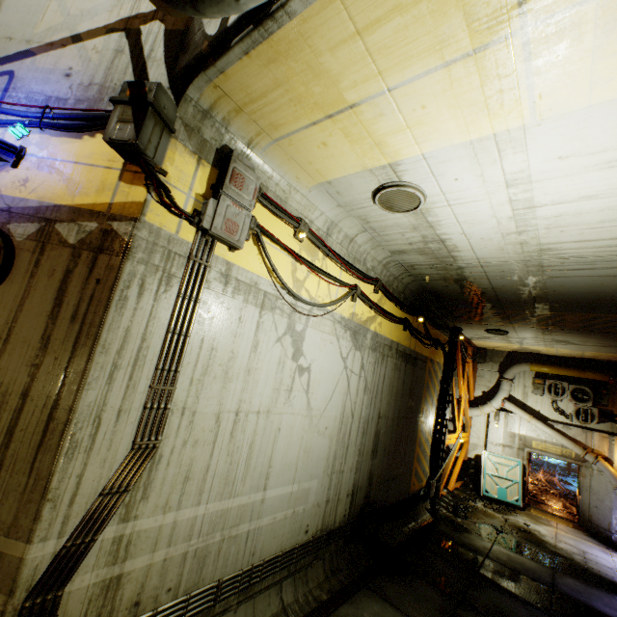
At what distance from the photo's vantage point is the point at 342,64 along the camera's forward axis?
3.11 metres

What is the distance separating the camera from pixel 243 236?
4309 mm

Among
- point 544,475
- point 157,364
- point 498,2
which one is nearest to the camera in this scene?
point 498,2

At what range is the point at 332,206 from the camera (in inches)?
226

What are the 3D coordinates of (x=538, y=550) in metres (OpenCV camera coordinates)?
(7.41, 7.82, 9.95)

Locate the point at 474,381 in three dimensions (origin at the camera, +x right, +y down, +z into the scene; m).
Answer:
(8.98, 3.93, 16.66)

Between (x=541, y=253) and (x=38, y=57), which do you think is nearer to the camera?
(x=38, y=57)

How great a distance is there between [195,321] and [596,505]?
58.8 ft

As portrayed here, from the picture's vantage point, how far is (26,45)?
4090 mm

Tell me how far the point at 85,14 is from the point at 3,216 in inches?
117

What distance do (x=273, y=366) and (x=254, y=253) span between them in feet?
6.15

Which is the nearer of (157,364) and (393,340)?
(157,364)

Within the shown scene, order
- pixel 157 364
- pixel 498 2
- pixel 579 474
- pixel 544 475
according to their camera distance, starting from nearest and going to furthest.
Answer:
pixel 498 2, pixel 157 364, pixel 579 474, pixel 544 475

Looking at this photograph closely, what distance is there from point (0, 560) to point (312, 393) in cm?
431

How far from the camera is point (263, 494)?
506 centimetres

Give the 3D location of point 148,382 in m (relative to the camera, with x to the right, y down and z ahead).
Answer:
(-1.86, 0.86, 3.60)

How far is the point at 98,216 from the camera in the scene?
350 centimetres

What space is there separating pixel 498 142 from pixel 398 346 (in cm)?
608

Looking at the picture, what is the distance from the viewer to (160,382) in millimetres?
3668

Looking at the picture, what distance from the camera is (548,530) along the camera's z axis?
1193cm

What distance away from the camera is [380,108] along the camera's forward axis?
3516 millimetres

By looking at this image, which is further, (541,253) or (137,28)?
(541,253)

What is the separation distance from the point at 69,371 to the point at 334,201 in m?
4.60
